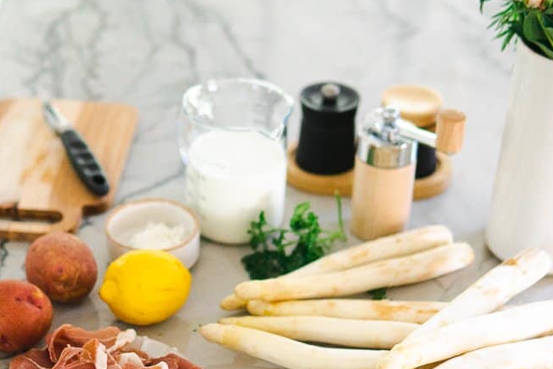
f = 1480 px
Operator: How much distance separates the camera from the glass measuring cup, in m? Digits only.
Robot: 1.35
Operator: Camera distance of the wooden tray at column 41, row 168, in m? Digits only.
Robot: 1.43
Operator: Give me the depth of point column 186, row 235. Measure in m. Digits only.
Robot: 1.31
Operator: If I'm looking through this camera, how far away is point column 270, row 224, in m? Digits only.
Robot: 1.36
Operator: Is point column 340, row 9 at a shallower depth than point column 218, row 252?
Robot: no
